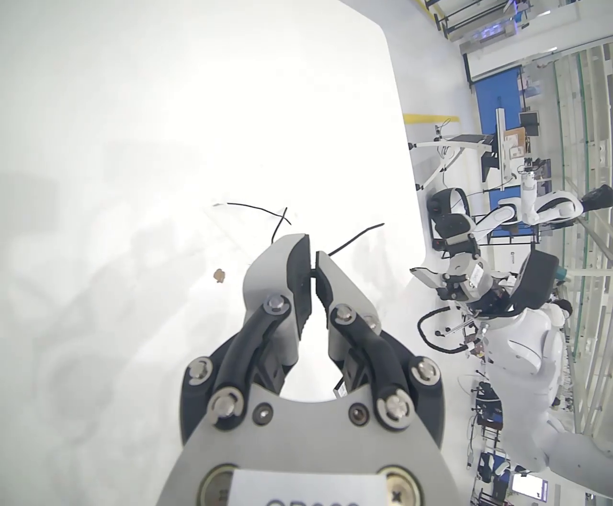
point 536,134 z-depth (cm):
313.3
how much farther point 492,73 is than point 203,45 (cm):
409.0
depth to point 386,239 (cm):
49.0
point 458,250 depth estimate (cm):
36.8
depth order point 432,300 vs point 214,203 - farther:
point 432,300
Euclidean point 203,45–point 432,300 (cm):
304.8
line length point 214,203 to point 458,250 (cm):
36.6
